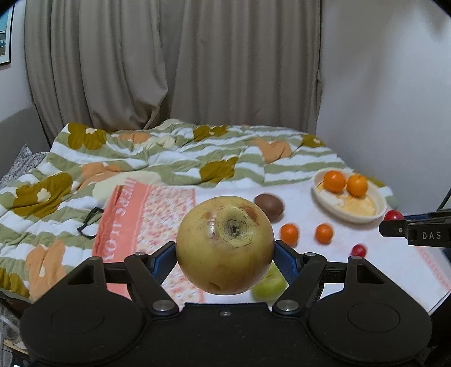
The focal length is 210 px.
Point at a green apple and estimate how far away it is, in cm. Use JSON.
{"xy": [268, 289], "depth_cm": 24.1}
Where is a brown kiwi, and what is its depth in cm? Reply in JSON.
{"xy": [271, 205], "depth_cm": 38.2}
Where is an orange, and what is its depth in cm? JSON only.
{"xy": [334, 179], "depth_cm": 45.4}
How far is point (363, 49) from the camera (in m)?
0.77
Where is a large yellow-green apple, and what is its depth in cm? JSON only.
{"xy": [224, 245], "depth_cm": 11.7}
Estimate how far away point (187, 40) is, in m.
1.06
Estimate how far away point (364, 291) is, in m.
0.06
